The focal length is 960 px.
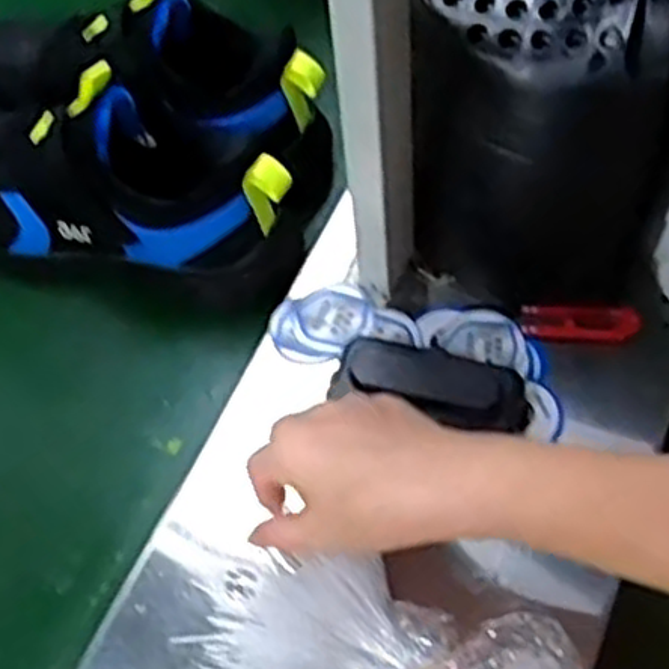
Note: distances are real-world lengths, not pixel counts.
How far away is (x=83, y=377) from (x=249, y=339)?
107 millimetres

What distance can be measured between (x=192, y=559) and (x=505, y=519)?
193mm

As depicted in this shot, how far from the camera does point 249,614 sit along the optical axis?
1.586 ft

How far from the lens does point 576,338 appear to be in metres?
0.552

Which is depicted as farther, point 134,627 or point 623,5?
point 134,627

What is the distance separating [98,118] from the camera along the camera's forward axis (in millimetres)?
547

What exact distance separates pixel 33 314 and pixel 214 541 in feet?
0.719

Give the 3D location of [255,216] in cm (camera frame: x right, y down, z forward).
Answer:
(-4.6, -6.9, 57.6)

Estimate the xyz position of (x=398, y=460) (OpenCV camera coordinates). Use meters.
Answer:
(0.027, 0.053, 0.402)

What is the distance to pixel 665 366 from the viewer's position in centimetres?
55.6

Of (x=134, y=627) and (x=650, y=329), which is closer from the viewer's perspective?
(x=134, y=627)

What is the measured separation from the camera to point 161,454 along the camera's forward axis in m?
0.573

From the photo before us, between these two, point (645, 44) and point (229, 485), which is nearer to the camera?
point (645, 44)

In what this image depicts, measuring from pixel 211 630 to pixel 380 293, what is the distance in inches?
8.65

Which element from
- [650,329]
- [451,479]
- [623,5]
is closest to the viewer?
[451,479]

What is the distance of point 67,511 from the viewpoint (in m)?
0.559

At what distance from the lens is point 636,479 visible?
0.374 meters

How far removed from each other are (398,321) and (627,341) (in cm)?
13.5

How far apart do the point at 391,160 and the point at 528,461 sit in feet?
0.608

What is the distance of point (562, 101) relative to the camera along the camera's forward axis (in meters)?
0.471

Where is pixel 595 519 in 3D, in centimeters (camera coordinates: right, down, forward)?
(10.5, 7.4, 37.5)

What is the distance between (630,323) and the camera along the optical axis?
1.798 ft

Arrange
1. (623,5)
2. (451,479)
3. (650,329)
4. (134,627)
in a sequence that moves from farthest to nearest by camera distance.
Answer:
(650,329), (134,627), (623,5), (451,479)
